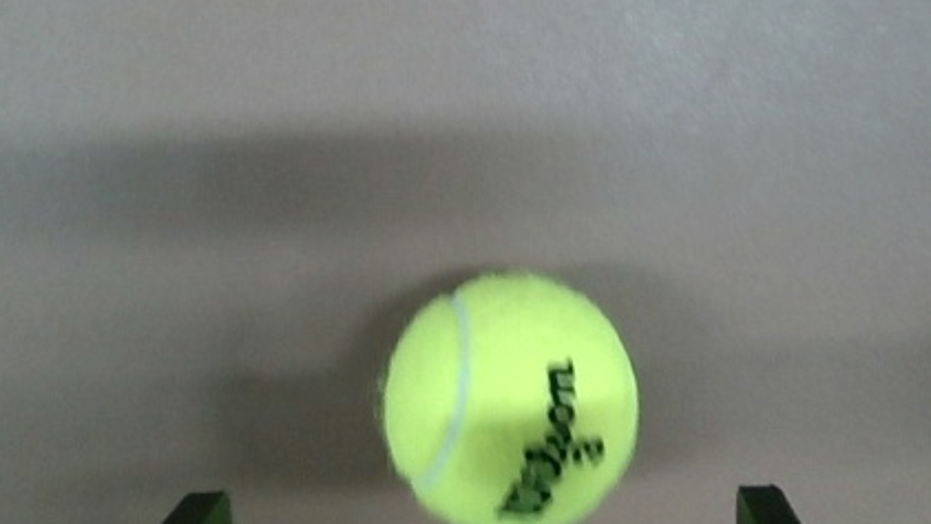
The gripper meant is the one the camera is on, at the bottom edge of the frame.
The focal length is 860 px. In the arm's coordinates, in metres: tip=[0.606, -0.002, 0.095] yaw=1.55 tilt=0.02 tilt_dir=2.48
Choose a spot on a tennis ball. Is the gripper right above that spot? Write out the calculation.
Tennis ball: pixel (509, 414)
Spot straight below the gripper: (492, 444)
Error right in the image: about 0.004 m
Error up in the image: about 0.007 m
Image right, in the arm's axes = (cos(yaw), sin(yaw)) = (cos(1.55), sin(1.55)) = (0.021, 1.000)
Image up, in the arm's axes = (-sin(yaw), cos(yaw)) = (-1.000, 0.021)
Move = error right * image right + error up * image up = 0.004 * (0.021, 1.000) + 0.007 * (-1.000, 0.021) = (-0.007, 0.004) m
Target = tip + move = (0.606, -0.002) + (-0.007, 0.004) = (0.599, 0.002) m
Length of the move = sqrt((-0.007)^2 + 0.004^2) = 0.008 m
Lined up (within 0.02 m)? 0.008 < 0.02, so yes
